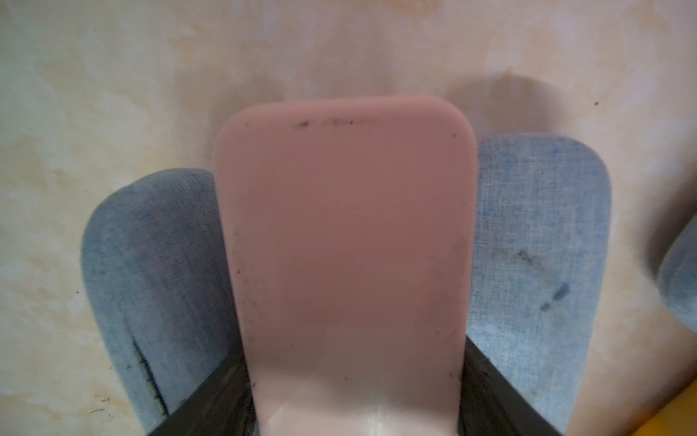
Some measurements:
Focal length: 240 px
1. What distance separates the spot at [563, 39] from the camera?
Its depth is about 9.9 centimeters.
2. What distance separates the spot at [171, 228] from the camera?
Its depth is about 7.0 centimeters.
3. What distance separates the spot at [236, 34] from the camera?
Its depth is about 10.1 centimeters.
